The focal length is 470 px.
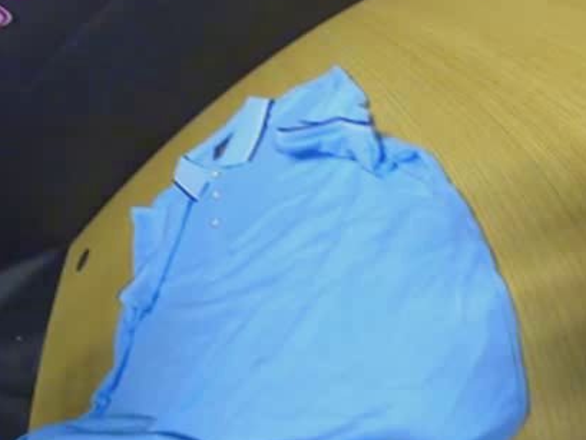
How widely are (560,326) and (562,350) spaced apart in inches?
0.52

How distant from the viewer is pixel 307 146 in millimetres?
390

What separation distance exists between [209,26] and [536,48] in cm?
44.8

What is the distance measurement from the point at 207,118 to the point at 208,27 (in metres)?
0.169

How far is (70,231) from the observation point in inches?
34.65

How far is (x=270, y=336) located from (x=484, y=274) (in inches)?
6.33

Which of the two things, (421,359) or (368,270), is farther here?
(368,270)

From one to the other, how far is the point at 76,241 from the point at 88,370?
0.440 m

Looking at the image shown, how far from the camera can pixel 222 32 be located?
1.984 feet

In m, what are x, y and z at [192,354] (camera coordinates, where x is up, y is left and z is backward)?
(-0.131, 0.086, -0.370)

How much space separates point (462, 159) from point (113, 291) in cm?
53.4

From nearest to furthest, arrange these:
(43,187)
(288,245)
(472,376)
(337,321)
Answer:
(472,376)
(337,321)
(288,245)
(43,187)

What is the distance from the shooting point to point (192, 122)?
0.740m

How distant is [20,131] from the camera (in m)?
0.613

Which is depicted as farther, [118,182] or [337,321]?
[118,182]

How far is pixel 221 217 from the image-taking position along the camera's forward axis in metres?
0.467

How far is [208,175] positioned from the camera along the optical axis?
523 millimetres

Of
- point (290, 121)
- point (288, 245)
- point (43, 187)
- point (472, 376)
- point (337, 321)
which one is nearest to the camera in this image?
point (472, 376)

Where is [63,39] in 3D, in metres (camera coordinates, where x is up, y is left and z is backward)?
(0.297, 0.288, -0.522)

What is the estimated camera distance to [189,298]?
0.431 metres

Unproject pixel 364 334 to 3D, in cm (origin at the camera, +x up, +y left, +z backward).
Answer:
(-7.4, -4.3, -25.5)

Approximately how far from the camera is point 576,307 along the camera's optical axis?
0.587ft

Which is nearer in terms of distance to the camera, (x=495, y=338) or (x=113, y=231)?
(x=495, y=338)
